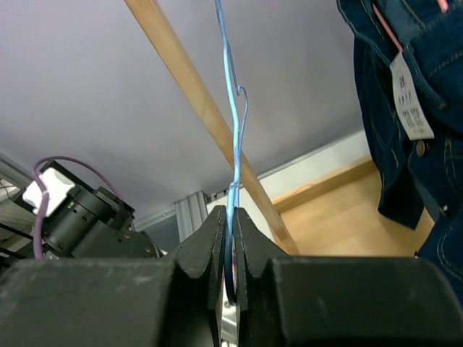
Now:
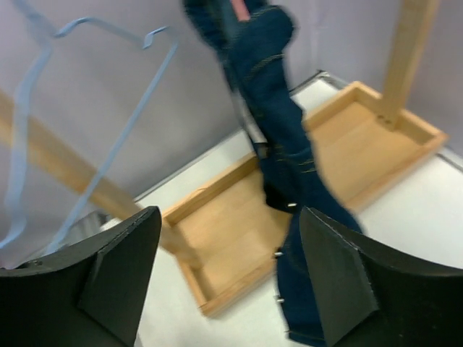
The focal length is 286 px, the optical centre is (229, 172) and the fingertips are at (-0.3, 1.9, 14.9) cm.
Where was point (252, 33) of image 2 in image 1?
[457, 20]
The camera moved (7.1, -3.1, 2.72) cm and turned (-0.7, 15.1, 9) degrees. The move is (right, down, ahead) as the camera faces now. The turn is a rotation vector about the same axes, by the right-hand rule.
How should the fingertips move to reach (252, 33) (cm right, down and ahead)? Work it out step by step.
In image 1: (457, 20)
Lens distortion: small
Without the rotation = (457, 20) rotated by (0.7, -15.1, -9) degrees = (333, 13)
Parallax in x = 333 − 252 = 81 px
Pixels from centre = 333 − 229 = 104 px
Depth = (focal length × move right − pixels from centre × move ahead) / parallax = (286 × 7.1 − 104 × 2.72) / 81 = (2030.6 − 282.88) / 81 = 1747.72 / 81 = 21.6 cm
Right of the camera = (x − centre x) × depth / focal length = (252 − 229) × 21.6 / 286 = 1.7 cm
Down from the camera = (y − centre y) × depth / focal length = (33 − 172) × 21.6 / 286 = -10.5 cm
Offset = (right, down, depth) − fingertips = (1.7, -10.5, 21.6) − (-0.3, 1.9, 14.9) = (2.0, -12.4, 6.7) cm
Is that point where the fingertips would close? no
